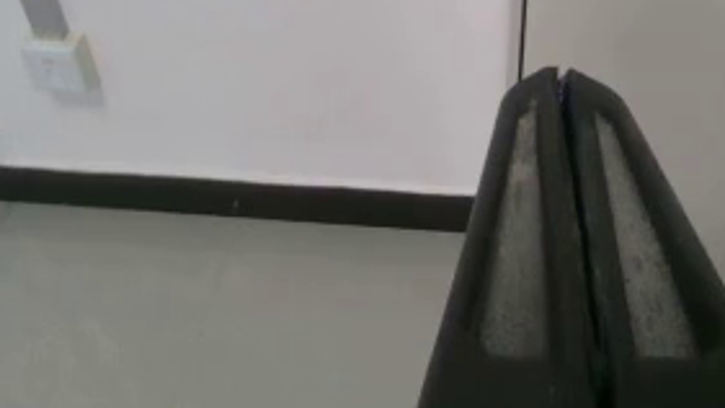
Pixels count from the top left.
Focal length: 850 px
Comparing how far pixel (225, 47) and pixel (47, 225) are from the camera, the nearer is pixel (225, 47).
Out of pixel (34, 14) and pixel (1, 233), closest to the camera is pixel (34, 14).
distance from pixel (47, 225) to pixel (34, 14) is roughly 0.365 m
By my estimate, pixel (174, 306) is 1.204 m from the camera.
Pixel (442, 102) has a depth from the camera of 1.081 m.
